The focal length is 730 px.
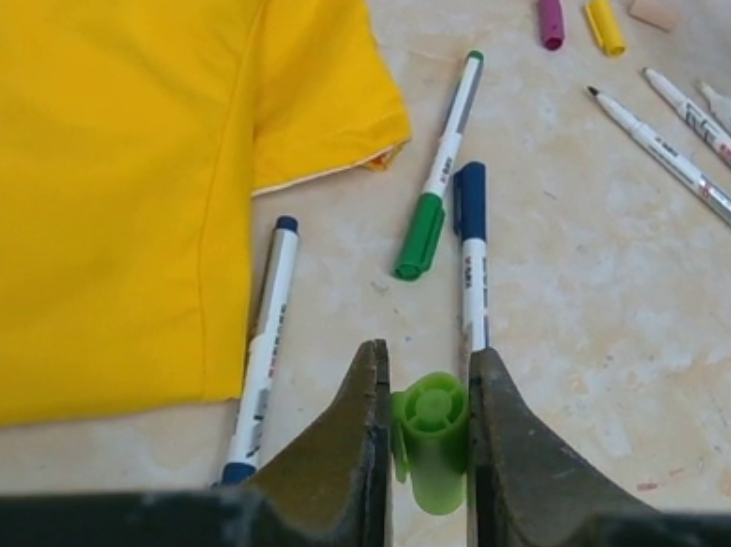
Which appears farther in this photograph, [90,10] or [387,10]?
[387,10]

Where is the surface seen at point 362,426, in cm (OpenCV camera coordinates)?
(0.0, 2.1, 10.1)

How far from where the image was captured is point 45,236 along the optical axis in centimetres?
23.7

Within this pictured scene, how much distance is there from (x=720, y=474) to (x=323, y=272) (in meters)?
0.19

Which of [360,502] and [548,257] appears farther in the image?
[548,257]

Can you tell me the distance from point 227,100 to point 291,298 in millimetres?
80

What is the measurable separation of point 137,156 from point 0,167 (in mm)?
42

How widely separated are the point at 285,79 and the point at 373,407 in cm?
24.0

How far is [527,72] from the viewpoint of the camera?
38.8 centimetres

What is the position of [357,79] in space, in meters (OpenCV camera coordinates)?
(-0.003, -0.083, 0.316)

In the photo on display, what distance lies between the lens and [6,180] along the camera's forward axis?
0.774ft

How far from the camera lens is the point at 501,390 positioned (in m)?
0.12

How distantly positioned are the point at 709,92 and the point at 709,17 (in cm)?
8.4

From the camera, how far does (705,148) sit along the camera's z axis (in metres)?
0.40

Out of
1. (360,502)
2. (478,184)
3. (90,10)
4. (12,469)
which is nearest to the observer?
(360,502)

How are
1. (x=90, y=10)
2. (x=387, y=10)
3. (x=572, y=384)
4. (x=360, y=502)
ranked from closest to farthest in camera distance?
(x=360, y=502), (x=90, y=10), (x=572, y=384), (x=387, y=10)

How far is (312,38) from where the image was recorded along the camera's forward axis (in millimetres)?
331

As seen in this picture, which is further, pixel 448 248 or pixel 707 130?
pixel 707 130

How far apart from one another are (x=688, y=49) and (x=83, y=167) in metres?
0.36

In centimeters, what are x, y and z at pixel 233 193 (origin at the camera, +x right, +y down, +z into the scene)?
(-4.9, -3.0, 27.8)

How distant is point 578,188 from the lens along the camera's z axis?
0.36m

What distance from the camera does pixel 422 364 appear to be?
11.37 inches

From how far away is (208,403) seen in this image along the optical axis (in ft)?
0.85
